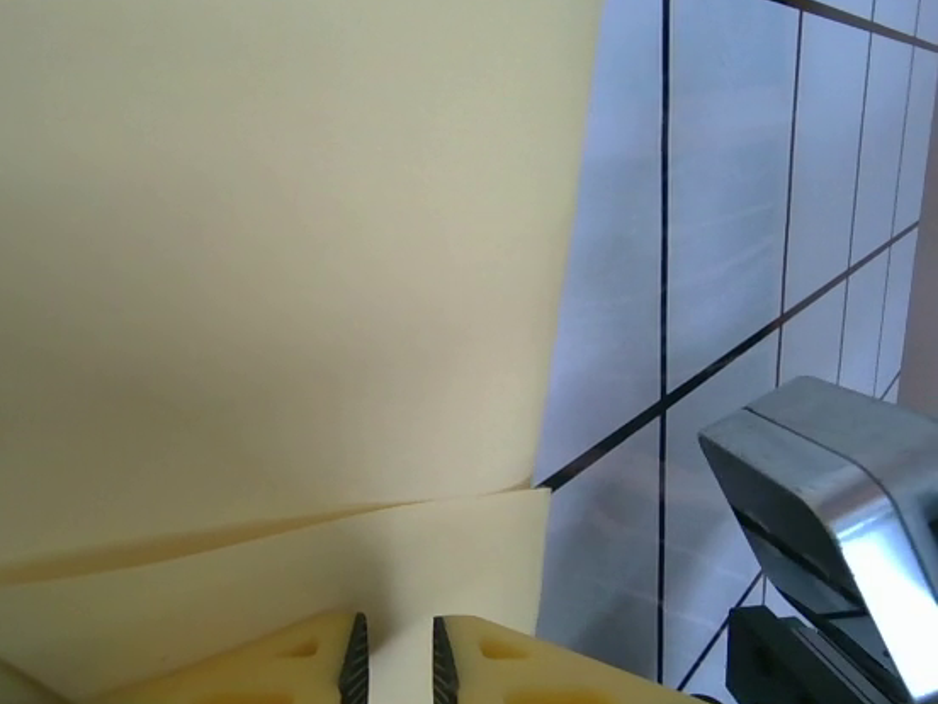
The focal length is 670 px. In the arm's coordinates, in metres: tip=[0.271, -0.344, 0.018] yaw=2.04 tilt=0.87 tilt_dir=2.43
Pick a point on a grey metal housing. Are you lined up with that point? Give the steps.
Grey metal housing: pixel (835, 485)
Where the gripper would land if lowered vertically: (360, 625)
Gap right in the picture ≈ 0.046 m
Gap up in the picture ≈ 0.022 m
Picture right, in the arm's axes = (cos(yaw), sin(yaw)) = (cos(2.04), sin(2.04)) = (-0.452, 0.892)
Picture up, in the arm's axes = (-sin(yaw), cos(yaw)) = (-0.892, -0.452)
Move = gap right × picture right + gap up × picture up = 0.046 × (-0.452, 0.892) + 0.022 × (-0.892, -0.452) = (-0.040, 0.031) m
Goal = tip + move = (0.271, -0.344) + (-0.040, 0.031) = (0.231, -0.313) m
Distance to move = √((-0.040)² + 0.031²) = 0.051 m
Lined up (within 0.02 m)? 0.051 ≥ 0.02, so no
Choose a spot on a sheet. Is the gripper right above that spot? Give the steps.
Sheet: pixel (223, 293)
Where the gripper would land if lowered vertically: (360, 625)
Gap right in the picture ≈ -0.021 m
Gap up in the picture ≈ 0.049 m
Picture right, in the arm's axes = (cos(yaw), sin(yaw)) = (cos(2.04), sin(2.04)) = (-0.452, 0.892)
Picture up, in the arm's axes = (-sin(yaw), cos(yaw)) = (-0.892, -0.452)
Move = gap right × picture right + gap up × picture up = -0.021 × (-0.452, 0.892) + 0.049 × (-0.892, -0.452) = (-0.034, -0.041) m
Goal = tip + move = (0.271, -0.344) + (-0.034, -0.041) = (0.237, -0.385) m
Distance to move = √((-0.034)² + (-0.041)²) = 0.053 m
Lined up (within 0.02 m)? 0.053 ≥ 0.02, so no
